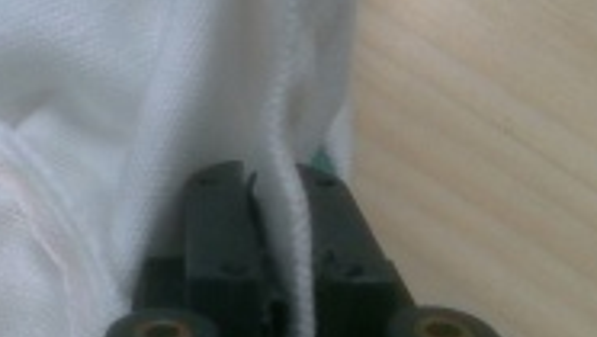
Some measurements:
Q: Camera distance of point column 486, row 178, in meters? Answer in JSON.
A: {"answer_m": 0.160}
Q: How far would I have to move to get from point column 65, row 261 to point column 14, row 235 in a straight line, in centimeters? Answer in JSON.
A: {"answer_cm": 1.1}
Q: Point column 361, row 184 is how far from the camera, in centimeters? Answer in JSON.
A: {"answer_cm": 15.0}
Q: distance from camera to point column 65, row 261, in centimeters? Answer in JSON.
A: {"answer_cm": 10.6}
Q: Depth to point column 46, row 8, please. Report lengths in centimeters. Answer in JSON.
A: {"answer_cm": 11.3}
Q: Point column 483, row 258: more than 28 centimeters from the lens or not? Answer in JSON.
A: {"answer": false}
